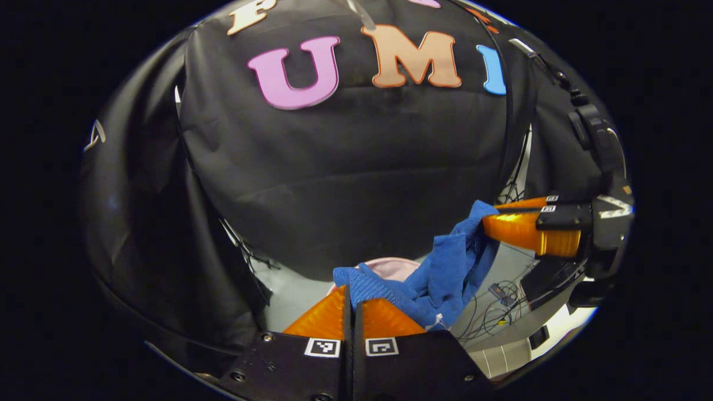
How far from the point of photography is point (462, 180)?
0.67 metres

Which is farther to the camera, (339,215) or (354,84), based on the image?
(339,215)

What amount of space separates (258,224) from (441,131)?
2.699ft

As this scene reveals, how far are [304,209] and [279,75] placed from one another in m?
0.55

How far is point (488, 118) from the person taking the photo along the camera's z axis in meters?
0.54

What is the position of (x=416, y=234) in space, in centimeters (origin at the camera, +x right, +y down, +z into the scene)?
(27.7, 17.5, 81.9)

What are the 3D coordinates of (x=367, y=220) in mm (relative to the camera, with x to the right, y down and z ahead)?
(45, 91, 762)

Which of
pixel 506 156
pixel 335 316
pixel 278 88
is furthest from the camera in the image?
pixel 506 156

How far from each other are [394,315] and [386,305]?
15 millimetres

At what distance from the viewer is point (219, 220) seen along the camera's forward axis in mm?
679

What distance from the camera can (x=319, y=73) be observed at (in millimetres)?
436

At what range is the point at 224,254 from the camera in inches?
25.52

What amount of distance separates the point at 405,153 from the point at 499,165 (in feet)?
1.38

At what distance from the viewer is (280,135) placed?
21.43 inches

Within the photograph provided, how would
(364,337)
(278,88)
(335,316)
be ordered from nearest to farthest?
(364,337), (335,316), (278,88)

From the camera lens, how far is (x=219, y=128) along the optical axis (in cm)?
49.4

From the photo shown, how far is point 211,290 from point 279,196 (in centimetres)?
57.3

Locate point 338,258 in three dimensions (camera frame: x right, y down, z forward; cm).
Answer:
(-8.6, 31.8, 86.8)

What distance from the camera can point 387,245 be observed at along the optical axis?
84.6cm

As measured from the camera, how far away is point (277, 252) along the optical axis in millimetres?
814

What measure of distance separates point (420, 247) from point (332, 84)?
2.815ft

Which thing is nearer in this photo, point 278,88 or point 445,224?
point 278,88

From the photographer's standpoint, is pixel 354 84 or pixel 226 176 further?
pixel 226 176
